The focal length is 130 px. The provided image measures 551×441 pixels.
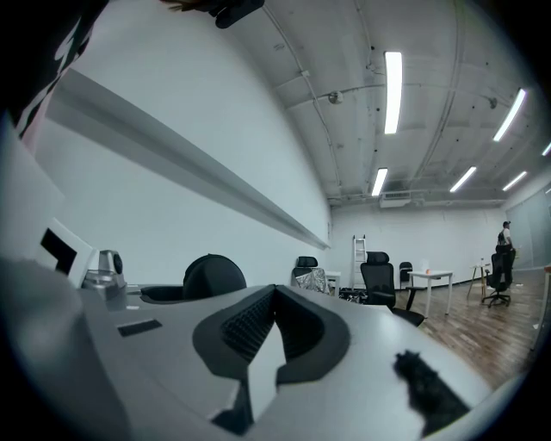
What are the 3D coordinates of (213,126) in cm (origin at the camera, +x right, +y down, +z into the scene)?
(-36.3, -53.0, 59.2)

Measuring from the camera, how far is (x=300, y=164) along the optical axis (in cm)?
186.8

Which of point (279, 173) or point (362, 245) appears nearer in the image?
point (279, 173)

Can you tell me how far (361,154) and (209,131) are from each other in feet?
9.59

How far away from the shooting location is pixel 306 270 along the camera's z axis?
1748 millimetres

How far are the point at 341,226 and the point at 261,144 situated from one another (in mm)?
4004

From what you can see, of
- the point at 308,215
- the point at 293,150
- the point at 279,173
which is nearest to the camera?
the point at 279,173

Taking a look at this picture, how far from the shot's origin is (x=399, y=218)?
321.4cm

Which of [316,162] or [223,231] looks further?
[316,162]

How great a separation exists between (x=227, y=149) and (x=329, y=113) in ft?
6.39

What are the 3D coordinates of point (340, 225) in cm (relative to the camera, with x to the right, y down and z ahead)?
(214.6, 16.4, 419.1)

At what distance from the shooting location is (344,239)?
397.9 centimetres

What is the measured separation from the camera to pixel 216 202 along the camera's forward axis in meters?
0.80

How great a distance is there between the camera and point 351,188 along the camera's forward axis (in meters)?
3.45

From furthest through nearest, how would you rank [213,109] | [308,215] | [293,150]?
[308,215]
[293,150]
[213,109]

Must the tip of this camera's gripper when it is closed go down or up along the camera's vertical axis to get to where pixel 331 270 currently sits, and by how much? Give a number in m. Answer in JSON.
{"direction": "down", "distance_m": 1.558}

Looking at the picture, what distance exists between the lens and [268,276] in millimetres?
1240

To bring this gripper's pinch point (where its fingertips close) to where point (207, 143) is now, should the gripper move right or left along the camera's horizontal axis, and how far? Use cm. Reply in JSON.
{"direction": "left", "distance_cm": 35.7}

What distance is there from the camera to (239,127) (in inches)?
30.66

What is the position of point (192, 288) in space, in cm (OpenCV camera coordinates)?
(-8.3, 6.7, 10.4)

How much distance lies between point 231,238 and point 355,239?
13.352 feet

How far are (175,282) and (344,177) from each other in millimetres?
3698

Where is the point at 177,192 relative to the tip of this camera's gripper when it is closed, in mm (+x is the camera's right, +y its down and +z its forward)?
(-522, -201, 475)

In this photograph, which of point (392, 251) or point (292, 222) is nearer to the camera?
point (292, 222)

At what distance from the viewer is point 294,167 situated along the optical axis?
1597 mm

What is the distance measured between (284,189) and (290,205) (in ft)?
0.64

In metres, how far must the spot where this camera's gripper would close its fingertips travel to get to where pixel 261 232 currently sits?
1.10
